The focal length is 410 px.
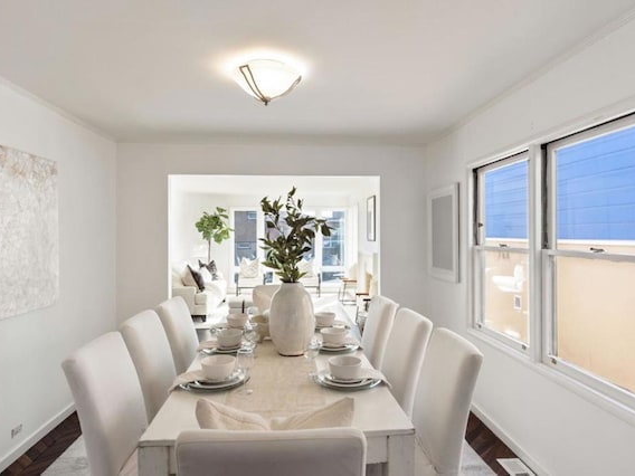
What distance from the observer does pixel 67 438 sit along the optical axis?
297cm

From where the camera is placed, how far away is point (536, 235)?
260 cm

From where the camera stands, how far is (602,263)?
2.14m

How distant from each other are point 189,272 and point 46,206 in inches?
157

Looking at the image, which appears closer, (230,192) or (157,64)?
(157,64)

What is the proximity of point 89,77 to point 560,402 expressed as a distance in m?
3.41

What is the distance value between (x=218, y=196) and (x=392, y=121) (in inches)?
290

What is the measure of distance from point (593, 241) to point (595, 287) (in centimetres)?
24

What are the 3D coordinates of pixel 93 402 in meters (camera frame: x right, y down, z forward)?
(-0.81, 0.60, 1.49)

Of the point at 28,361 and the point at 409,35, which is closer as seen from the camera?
the point at 409,35

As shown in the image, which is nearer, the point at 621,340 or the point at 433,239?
the point at 621,340

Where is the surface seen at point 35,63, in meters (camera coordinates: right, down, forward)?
(-1.61, -1.00, 2.34)

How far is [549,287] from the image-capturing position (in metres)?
2.56

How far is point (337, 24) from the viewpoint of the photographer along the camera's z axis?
6.29 ft

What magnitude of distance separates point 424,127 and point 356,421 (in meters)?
3.04

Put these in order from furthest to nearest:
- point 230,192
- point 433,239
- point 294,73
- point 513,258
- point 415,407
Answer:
point 230,192
point 433,239
point 513,258
point 294,73
point 415,407

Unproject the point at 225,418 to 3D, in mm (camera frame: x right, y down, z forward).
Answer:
(-259, 507, 1157)

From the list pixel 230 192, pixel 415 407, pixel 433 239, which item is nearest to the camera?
pixel 415 407

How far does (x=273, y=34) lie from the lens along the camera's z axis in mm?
2028

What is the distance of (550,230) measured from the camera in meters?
2.55

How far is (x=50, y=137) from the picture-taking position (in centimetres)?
315

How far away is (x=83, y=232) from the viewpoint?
11.9 feet

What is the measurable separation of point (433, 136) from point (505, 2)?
7.98 feet
